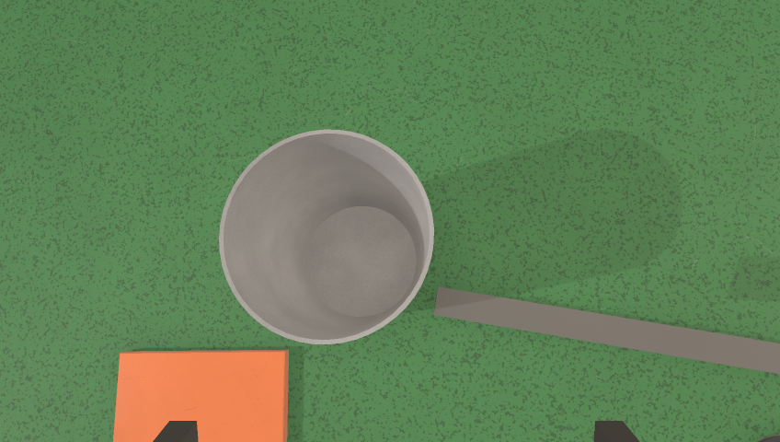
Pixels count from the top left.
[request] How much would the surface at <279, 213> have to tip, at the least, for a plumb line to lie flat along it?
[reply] Approx. 2 deg.
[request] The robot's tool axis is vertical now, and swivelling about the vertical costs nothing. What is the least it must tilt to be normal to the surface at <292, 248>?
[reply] Approx. 86 deg.
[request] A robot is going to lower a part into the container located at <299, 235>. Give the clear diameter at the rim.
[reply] Approx. 7 cm.
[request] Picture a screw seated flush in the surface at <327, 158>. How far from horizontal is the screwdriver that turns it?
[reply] Approx. 1 deg.
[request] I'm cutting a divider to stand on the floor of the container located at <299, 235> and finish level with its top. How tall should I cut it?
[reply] Approx. 11 cm.
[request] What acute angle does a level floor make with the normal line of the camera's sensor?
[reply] Approx. 80 deg.
